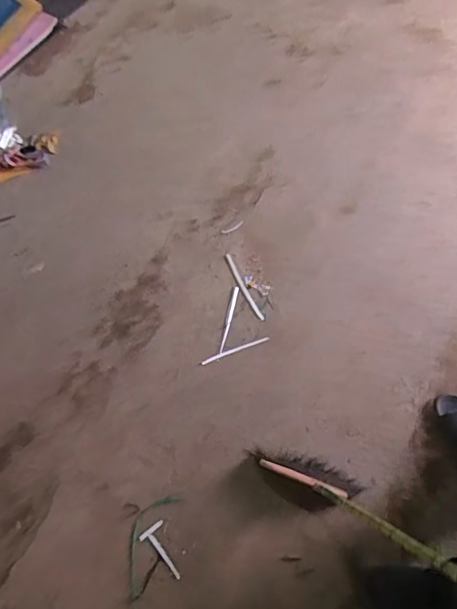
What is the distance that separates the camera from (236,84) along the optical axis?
1791mm

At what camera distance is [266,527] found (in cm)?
120.9

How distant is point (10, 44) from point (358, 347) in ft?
5.93

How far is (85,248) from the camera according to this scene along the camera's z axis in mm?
1586

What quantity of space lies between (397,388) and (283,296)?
0.42 metres

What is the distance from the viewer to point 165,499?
1.25m

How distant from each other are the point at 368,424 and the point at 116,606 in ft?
2.56

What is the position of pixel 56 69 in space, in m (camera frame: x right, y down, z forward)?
(-0.704, -0.962, 1.937)

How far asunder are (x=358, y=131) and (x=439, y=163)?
298 millimetres

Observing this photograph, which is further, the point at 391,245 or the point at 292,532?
the point at 391,245

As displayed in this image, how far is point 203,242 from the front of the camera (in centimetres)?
157.0

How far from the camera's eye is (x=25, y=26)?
1.94 metres

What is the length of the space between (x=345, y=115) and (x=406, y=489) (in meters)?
1.24

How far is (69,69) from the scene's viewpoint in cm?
192.3

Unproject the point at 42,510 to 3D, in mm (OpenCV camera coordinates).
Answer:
(-495, 546, 1260)

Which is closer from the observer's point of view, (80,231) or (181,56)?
(80,231)

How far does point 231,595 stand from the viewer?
1148mm

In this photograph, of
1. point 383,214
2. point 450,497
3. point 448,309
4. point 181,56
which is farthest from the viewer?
point 181,56

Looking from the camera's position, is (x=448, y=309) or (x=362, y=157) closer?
(x=448, y=309)

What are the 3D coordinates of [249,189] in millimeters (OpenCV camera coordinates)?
(72, -401, 1652)

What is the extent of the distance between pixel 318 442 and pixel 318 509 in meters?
0.17

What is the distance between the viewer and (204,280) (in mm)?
1525

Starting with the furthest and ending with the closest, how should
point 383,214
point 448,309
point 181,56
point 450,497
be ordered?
point 181,56
point 383,214
point 448,309
point 450,497
